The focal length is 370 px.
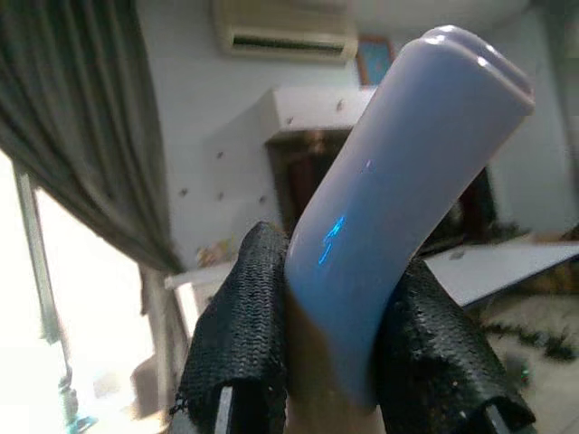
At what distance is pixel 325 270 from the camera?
67mm

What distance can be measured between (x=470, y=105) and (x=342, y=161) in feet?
0.079

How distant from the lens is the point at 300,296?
0.228ft

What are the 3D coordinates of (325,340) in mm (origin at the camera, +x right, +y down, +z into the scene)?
(7, 24, 68)

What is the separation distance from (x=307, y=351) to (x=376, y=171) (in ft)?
0.119

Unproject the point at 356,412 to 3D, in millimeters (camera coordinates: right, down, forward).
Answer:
(13, 40, 72)

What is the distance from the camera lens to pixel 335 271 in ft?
0.218

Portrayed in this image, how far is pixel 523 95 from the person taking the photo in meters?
0.063

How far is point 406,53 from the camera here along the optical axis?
0.223 ft

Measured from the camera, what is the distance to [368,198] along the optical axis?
6.5 centimetres

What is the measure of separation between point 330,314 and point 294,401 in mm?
21

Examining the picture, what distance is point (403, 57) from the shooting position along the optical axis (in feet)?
0.225

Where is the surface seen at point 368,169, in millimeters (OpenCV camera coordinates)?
(14, -8, 66)

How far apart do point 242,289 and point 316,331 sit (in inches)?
0.62

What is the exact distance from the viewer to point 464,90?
0.200 ft

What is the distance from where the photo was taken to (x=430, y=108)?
0.204ft
